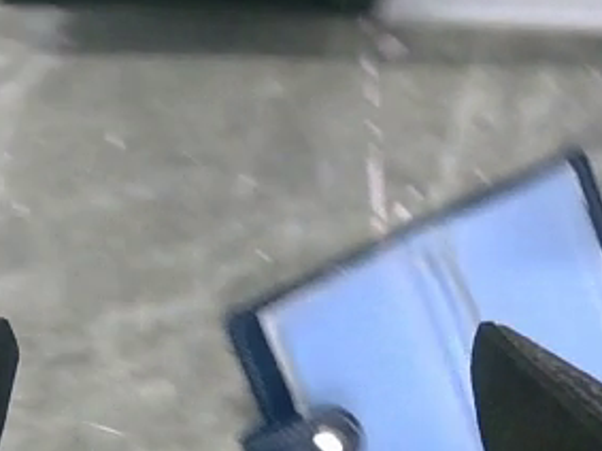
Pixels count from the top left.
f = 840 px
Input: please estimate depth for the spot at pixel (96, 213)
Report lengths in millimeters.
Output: 277 mm
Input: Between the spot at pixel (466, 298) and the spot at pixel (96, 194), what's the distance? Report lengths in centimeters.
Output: 14 cm
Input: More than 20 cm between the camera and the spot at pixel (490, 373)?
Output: no
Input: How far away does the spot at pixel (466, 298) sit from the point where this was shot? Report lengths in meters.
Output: 0.30 m
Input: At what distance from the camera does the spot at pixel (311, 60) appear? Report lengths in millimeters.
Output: 298 mm
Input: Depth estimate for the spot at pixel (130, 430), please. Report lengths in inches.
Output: 11 in
